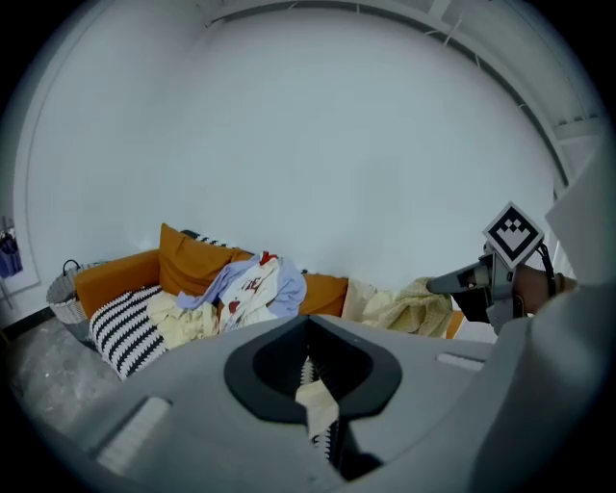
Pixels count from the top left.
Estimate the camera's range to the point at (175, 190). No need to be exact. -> 0.74 m
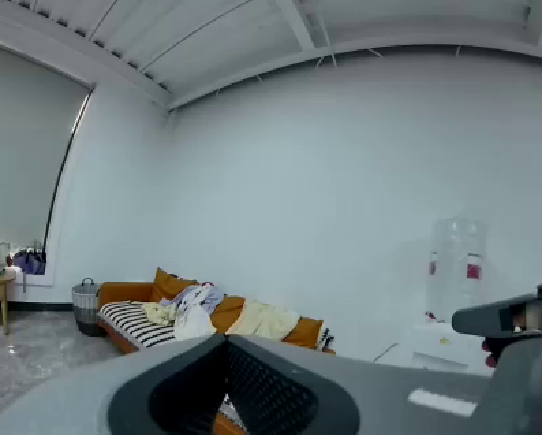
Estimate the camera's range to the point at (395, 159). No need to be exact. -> 1.26 m
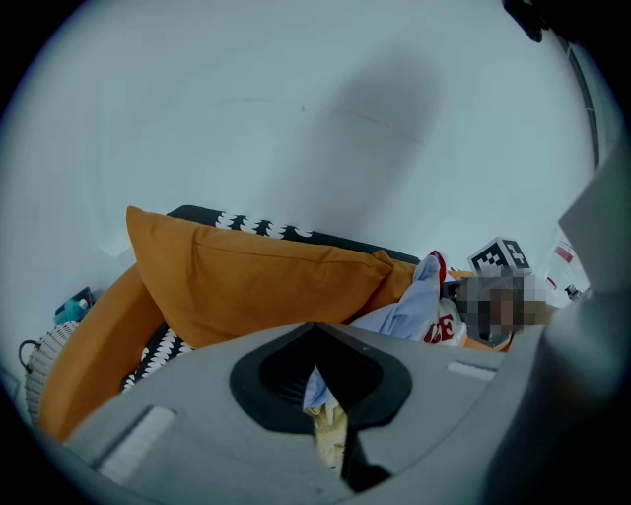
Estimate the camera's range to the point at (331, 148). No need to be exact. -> 0.28 m
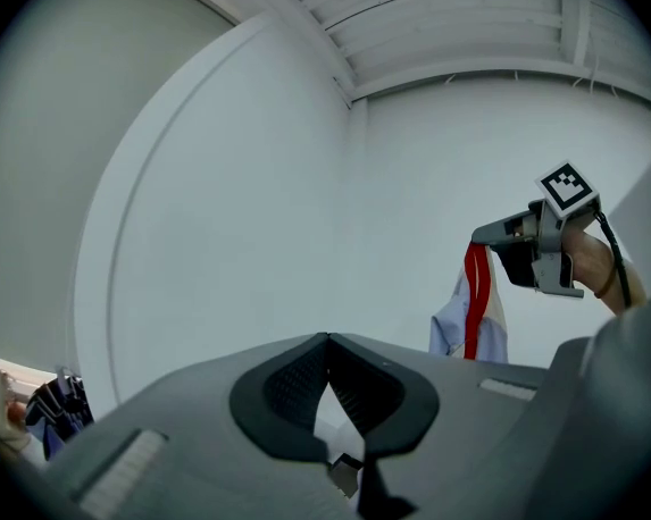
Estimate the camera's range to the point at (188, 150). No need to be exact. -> 0.38 m
